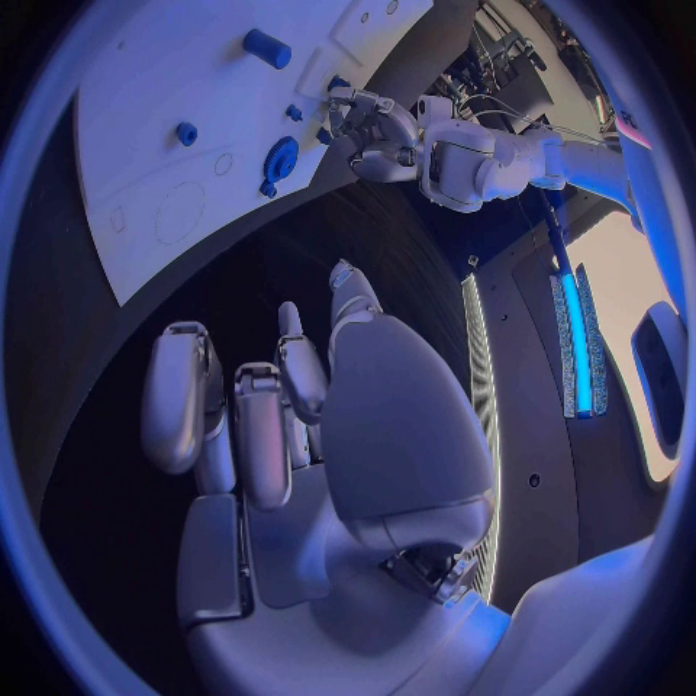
Q: Looking at this photo, what's the depth of the spot at [277, 134]?
A: 19.0 centimetres.
Q: What is the distance between the camera and the spot at [186, 283]?
A: 25.4 centimetres.
Q: What's the range from the camera to the spot at [450, 354]?
A: 138.0 centimetres.
Q: Length of the straight line joining the spot at [450, 354] and the spot at [186, 283]?
A: 157.0 centimetres.
